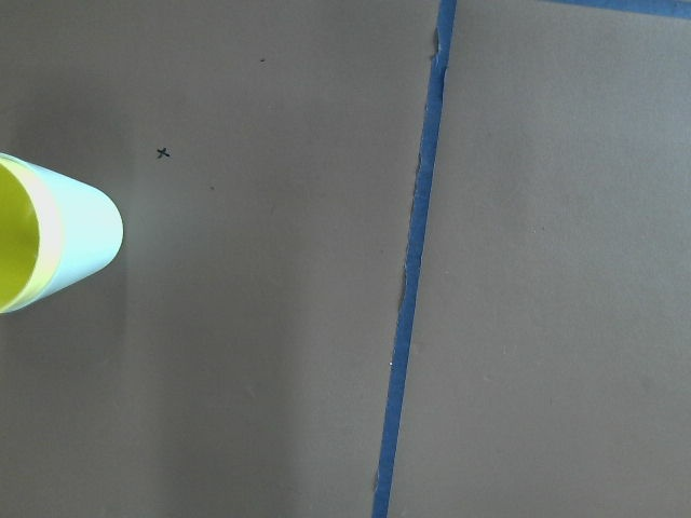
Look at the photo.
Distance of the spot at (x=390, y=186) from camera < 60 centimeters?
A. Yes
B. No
A. Yes
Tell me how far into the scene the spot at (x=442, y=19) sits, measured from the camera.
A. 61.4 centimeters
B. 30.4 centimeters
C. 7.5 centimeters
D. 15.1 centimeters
B. 30.4 centimeters
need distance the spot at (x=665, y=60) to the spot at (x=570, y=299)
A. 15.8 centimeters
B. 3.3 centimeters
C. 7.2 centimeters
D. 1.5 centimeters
A. 15.8 centimeters
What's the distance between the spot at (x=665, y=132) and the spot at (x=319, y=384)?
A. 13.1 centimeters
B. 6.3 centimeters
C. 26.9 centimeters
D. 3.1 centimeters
C. 26.9 centimeters
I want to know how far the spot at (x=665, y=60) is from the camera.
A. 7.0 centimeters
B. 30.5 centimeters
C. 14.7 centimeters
B. 30.5 centimeters
